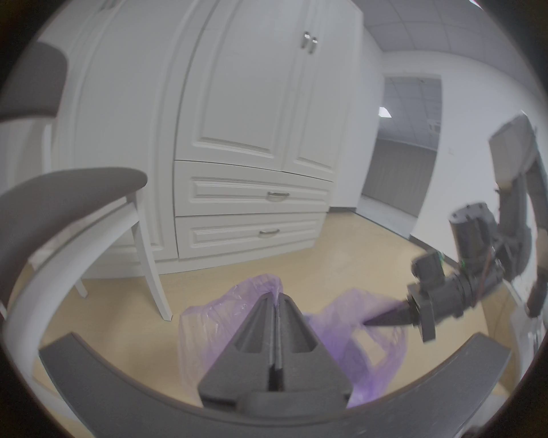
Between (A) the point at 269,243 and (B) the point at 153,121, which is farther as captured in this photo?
(A) the point at 269,243

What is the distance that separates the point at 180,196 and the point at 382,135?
7.109 meters

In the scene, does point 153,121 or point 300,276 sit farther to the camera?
point 300,276

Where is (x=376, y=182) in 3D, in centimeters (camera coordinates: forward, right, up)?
(537.2, 433.5, 155.7)

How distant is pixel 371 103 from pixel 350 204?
5.078 ft

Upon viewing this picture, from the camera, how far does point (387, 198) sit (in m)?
5.019

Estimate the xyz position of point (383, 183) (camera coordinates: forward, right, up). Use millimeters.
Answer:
(5128, 4490, 1492)

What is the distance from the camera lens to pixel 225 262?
2.112 feet

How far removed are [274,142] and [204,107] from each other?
275mm

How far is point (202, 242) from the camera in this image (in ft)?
1.761

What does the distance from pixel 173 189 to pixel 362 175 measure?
2.378 meters

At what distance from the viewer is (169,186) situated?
394mm

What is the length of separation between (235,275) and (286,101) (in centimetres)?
74.0

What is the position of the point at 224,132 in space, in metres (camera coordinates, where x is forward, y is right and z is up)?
(0.415, -0.156, 0.278)

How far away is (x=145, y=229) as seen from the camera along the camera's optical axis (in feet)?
0.793

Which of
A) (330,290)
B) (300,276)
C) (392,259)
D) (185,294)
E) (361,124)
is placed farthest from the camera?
(361,124)

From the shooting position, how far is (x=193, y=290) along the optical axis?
0.484 metres

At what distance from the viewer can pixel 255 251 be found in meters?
0.711

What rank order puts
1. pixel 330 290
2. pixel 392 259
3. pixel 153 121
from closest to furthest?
pixel 153 121 < pixel 330 290 < pixel 392 259

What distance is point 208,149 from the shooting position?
1.349 feet

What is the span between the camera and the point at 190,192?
1.432ft

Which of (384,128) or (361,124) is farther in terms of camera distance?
(384,128)

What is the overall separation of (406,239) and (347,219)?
35.59 inches
